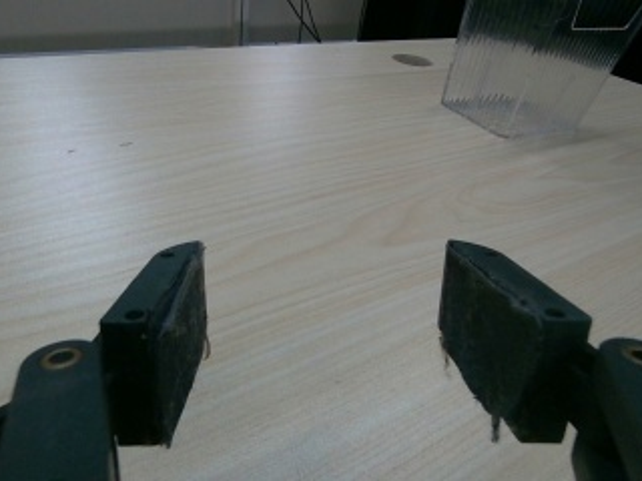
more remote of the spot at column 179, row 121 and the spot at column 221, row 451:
The spot at column 179, row 121
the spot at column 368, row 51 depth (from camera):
53 cm
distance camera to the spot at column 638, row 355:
7 cm
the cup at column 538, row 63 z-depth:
32 cm
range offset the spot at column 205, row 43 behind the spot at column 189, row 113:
121 cm
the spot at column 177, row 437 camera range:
13 cm
